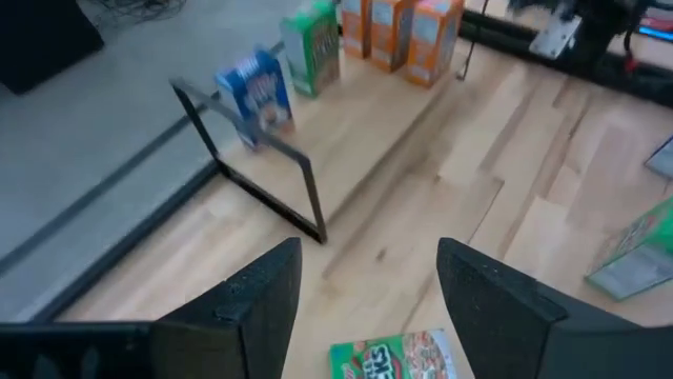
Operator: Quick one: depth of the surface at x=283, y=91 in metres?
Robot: I'd estimate 0.449 m.
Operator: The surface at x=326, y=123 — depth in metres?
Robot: About 0.507 m.
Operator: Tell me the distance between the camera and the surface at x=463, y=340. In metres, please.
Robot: Depth: 0.089 m.
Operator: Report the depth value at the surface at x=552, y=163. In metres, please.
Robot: Approximately 0.503 m.
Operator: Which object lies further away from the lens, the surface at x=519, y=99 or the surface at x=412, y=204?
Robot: The surface at x=519, y=99, it's more distant.
